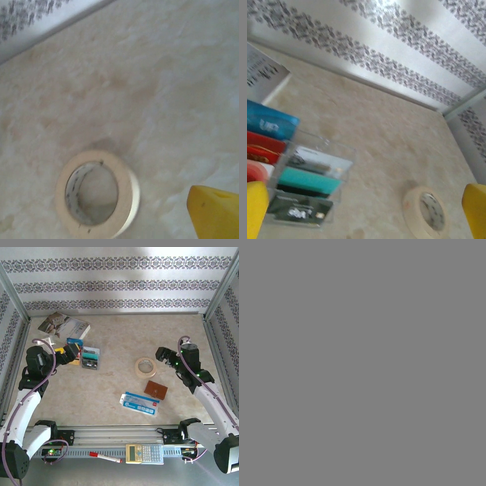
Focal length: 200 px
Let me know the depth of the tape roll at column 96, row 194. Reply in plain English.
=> Estimated at 292 mm.
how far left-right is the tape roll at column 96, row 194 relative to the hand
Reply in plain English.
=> 8 mm to the right, more or less.
